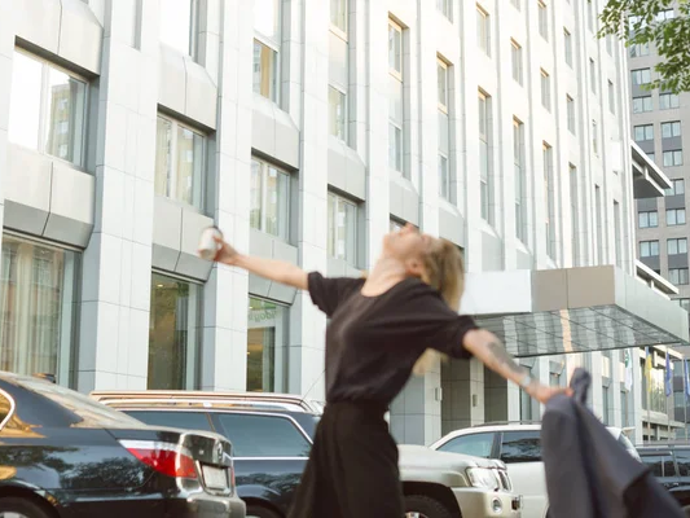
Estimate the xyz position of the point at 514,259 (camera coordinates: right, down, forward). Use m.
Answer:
(5.43, 0.02, 36.98)

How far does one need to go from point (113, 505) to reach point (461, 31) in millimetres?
29564

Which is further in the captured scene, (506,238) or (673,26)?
(506,238)

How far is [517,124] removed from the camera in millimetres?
40108

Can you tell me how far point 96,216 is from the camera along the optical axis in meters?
18.0

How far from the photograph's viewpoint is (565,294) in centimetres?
2703

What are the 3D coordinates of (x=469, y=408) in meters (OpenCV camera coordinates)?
(3.63, 4.36, 33.68)

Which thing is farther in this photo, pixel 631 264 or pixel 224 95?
pixel 631 264

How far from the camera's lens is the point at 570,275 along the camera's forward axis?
2716 cm

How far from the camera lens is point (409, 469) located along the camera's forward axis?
11.4m

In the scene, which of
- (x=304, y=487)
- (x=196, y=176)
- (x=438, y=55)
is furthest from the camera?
(x=438, y=55)

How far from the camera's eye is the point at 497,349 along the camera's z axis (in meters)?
4.30

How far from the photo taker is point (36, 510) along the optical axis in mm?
6990

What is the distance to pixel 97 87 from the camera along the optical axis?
18589mm

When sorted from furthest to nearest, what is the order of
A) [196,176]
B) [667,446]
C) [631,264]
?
[631,264]
[196,176]
[667,446]

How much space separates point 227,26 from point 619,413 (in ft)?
106

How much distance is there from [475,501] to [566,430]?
7.28m

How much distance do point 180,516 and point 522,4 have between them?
36.8 meters

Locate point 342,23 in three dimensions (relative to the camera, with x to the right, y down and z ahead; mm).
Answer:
(-62, -5679, 27907)

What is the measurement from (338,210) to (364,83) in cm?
344

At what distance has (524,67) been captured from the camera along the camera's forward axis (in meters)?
40.9

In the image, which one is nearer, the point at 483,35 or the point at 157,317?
the point at 157,317

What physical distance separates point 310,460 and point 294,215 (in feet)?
65.0
